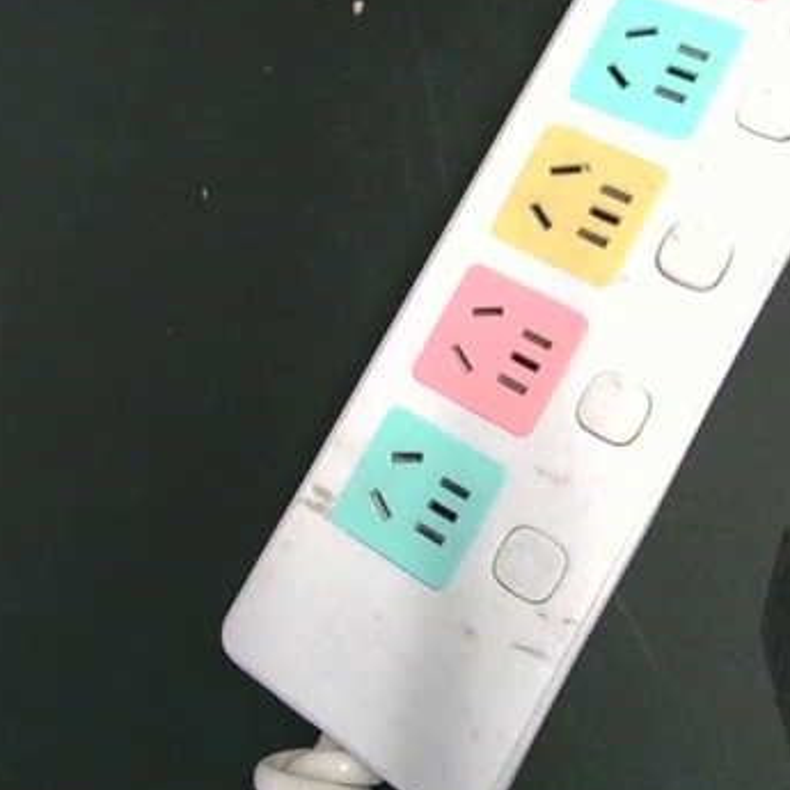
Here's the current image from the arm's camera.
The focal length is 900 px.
To put a marker next to the teal outlet at (420,495) on the side nearest the yellow outlet at (582,200), should it go on the left or right of the teal outlet at (420,495) in the photo?
Answer: right
Tap the yellow outlet at (582,200) on its side nearest the teal outlet at (420,495). Does it scoot left or right as the camera sees it?
Answer: right
Of left or right, which half of the picture contains the white square button at (612,404)?
Answer: right
If the photo were rotated 180 degrees, which side would the white square button at (612,404) end up on, right or left?
Answer: left
